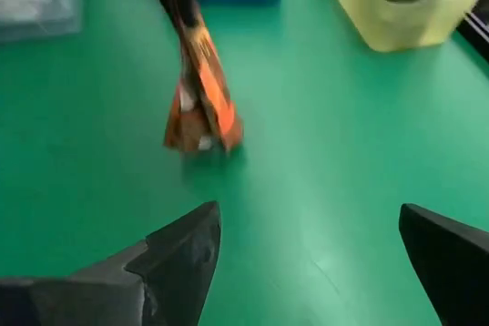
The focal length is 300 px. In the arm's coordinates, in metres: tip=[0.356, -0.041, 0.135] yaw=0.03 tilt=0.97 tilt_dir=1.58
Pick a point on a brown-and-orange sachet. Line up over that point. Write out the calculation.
Brown-and-orange sachet: at (198, 117)
Spot straight below the gripper: (295, 292)
Gap right in the image ≈ -0.079 m
Gap up in the image ≈ 0.117 m
Image right, in the arm's axes = (cos(yaw), sin(yaw)) = (cos(0.03), sin(0.03)) = (1.000, 0.030)
Image up, in the arm's axes = (-sin(yaw), cos(yaw)) = (-0.030, 1.000)
Move = gap right × image right + gap up × image up = -0.079 × (1.000, 0.030) + 0.117 × (-0.030, 1.000) = (-0.083, 0.115) m
Goal = tip + move = (0.356, -0.041) + (-0.083, 0.115) = (0.273, 0.074) m
Length of the move = √((-0.083)² + 0.115²) = 0.142 m
Lined up already (within 0.02 m)? 0.142 ≥ 0.02, so no
